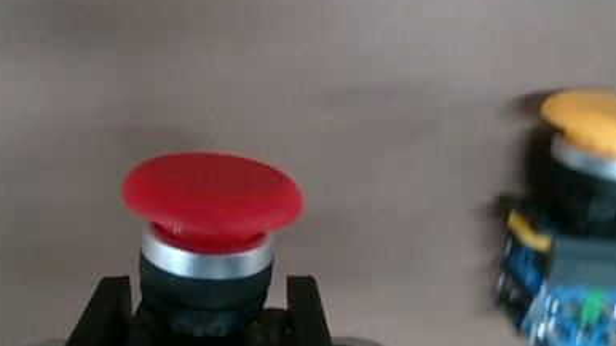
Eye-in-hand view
Q1. Slicing the image top to bottom at a point between the red cap at 211,193 and the orange-capped button at 594,227, would the orange-capped button at 594,227 be in the right or left half?
A1. Right

Q2. Trimming one side off the image so that the orange-capped button at 594,227 is cut out, which side goes, the left or right?
A2. Right

